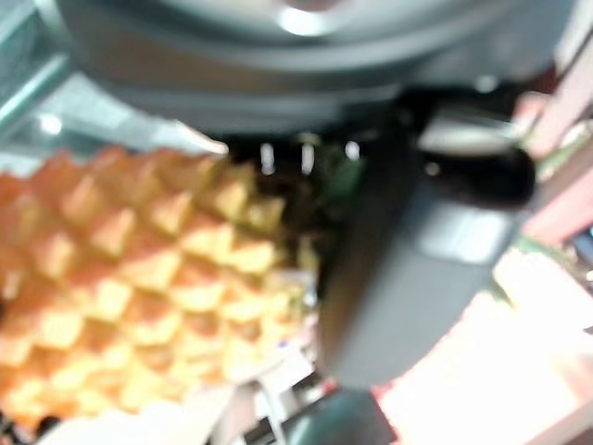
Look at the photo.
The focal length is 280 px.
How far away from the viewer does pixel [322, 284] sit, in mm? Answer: 92 mm
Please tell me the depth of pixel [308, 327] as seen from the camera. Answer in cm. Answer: 9.8 cm
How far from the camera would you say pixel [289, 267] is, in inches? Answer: 3.6 in
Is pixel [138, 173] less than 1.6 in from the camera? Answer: no
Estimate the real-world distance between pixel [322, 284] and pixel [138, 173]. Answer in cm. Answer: 6.4 cm
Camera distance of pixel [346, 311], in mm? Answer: 76 mm
